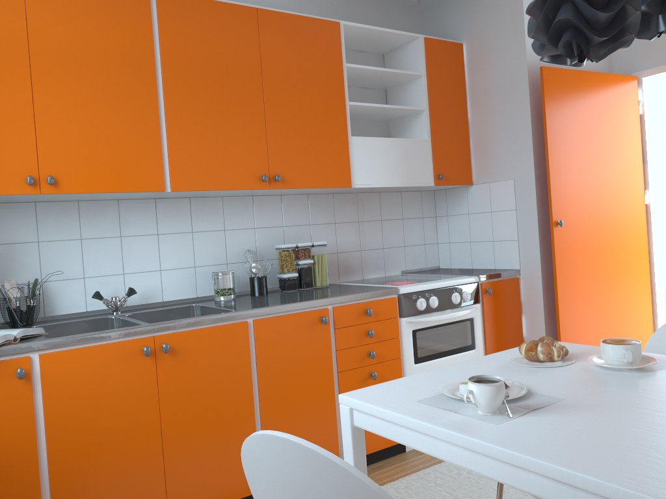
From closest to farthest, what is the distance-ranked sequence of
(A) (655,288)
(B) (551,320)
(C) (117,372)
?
(C) (117,372)
(B) (551,320)
(A) (655,288)

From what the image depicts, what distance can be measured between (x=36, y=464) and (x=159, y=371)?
518mm

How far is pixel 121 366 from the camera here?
2.19 m

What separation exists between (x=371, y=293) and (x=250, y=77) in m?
1.24

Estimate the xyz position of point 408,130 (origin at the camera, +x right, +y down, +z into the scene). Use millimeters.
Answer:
(596, -723, 3690)

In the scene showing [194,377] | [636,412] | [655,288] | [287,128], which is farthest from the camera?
[655,288]

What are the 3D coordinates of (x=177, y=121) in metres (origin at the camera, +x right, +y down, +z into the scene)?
(-0.64, -0.56, 2.66)

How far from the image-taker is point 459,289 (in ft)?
10.5

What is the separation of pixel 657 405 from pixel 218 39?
2.39 metres

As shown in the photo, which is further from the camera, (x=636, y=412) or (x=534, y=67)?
(x=534, y=67)

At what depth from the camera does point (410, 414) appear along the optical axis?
1228 millimetres

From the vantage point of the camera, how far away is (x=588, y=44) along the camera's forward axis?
0.92m

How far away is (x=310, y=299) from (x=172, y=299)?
0.77m

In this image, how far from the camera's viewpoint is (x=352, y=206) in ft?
12.0

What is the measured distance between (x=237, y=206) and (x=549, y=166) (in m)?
1.78

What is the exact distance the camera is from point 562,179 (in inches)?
131

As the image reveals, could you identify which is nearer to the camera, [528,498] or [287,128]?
[528,498]

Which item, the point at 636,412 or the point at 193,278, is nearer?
the point at 636,412

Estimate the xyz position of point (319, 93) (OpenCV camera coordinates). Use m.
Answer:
(0.02, -0.81, 3.11)

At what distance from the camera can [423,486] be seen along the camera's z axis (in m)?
2.58

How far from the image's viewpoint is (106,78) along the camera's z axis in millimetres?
2495

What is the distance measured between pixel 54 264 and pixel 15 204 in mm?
320

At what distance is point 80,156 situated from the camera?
2.43 meters
